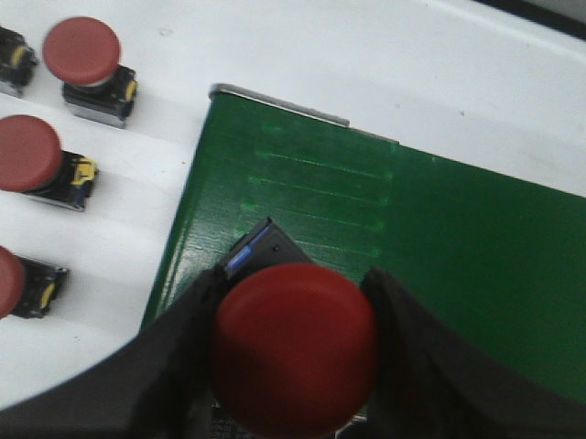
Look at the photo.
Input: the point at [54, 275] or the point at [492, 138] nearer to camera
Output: the point at [54, 275]
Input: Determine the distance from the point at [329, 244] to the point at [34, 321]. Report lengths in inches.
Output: 7.2 inches
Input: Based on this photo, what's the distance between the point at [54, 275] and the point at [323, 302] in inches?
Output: 7.8 inches
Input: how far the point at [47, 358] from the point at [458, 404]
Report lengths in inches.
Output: 10.6 inches
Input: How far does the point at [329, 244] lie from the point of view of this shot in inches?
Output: 9.6 inches
